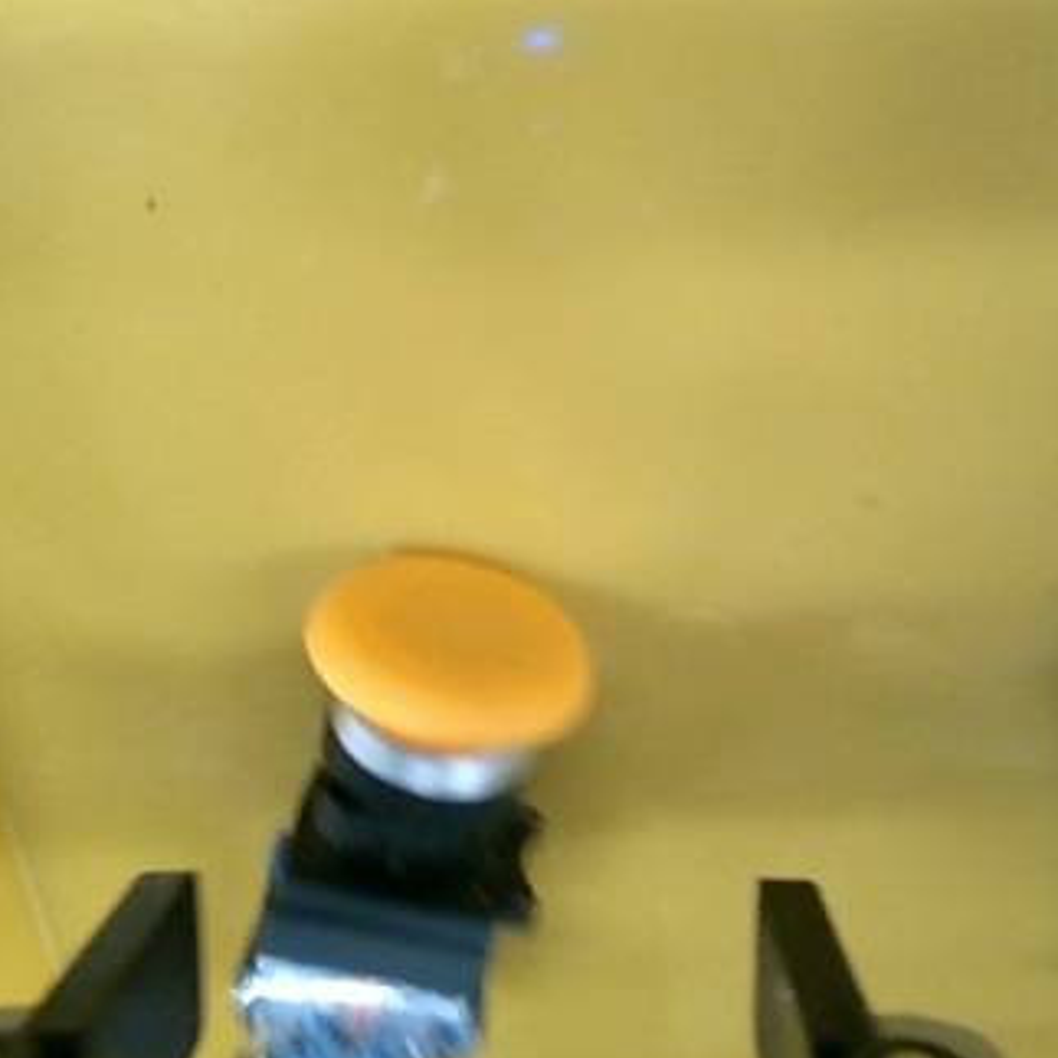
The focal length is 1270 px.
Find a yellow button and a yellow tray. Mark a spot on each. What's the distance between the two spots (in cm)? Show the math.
Yellow button: pixel (456, 660), depth ≈ 17.4 cm
Yellow tray: pixel (859, 178), depth ≈ 16.9 cm
Gap in the image plane ≈ 8.5 cm
Depth gap = 17.4 − 16.9 = 0.5 cm
Distance = √(gap in the image plane² + depth gap²) = √(8.5² + 0.5²) = 8.5 cm
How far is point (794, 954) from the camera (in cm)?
13.4
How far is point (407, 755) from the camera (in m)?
0.171
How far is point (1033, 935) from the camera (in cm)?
21.5
